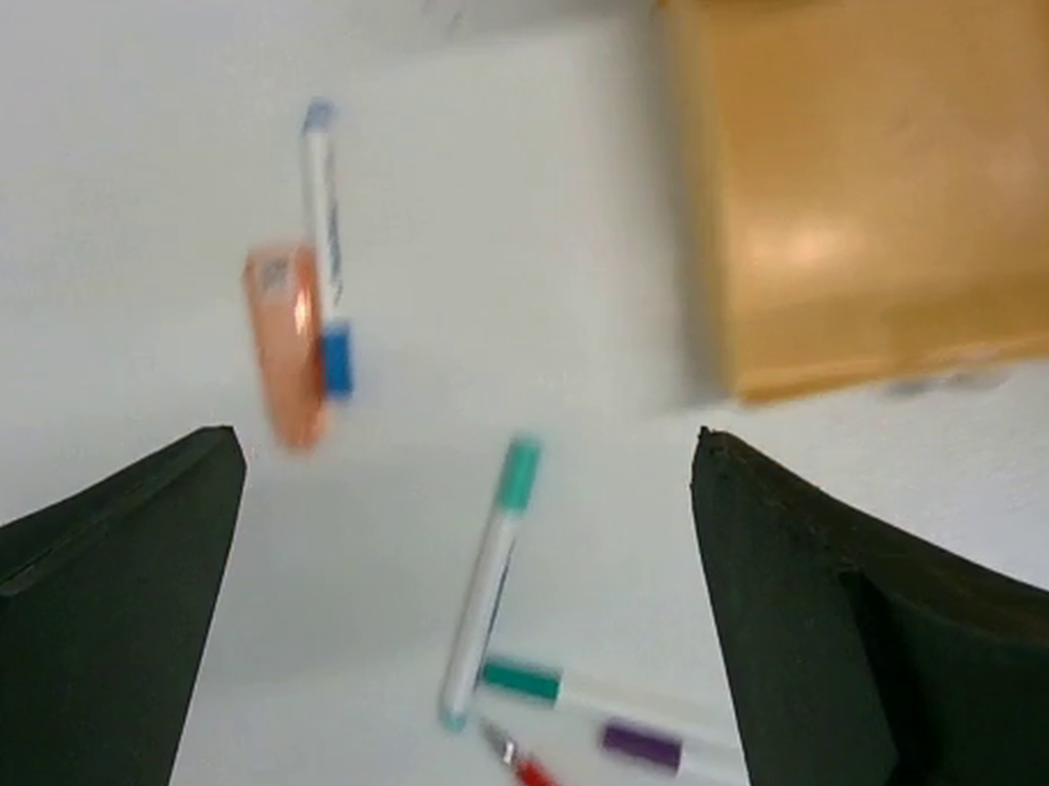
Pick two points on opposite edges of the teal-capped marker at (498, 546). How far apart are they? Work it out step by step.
True size ≈ 12.7 cm
Edges: (447, 728), (529, 437)
Apparent size = √((529 − 447)² + (728 − 437)²) = 302 px
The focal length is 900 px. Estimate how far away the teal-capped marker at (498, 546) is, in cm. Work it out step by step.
Distance from the camera = focal length × true size ÷ apparent size = 900 × 12.7 ÷ 302 = 37.8 cm
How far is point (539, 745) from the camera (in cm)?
37.0
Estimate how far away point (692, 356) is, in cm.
36.9
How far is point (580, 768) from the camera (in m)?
0.37
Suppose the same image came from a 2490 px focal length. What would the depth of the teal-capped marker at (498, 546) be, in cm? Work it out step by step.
Distance from the camera = focal length × true size ÷ apparent size = 2490 × 12.7 ÷ 302 = 104.7 cm
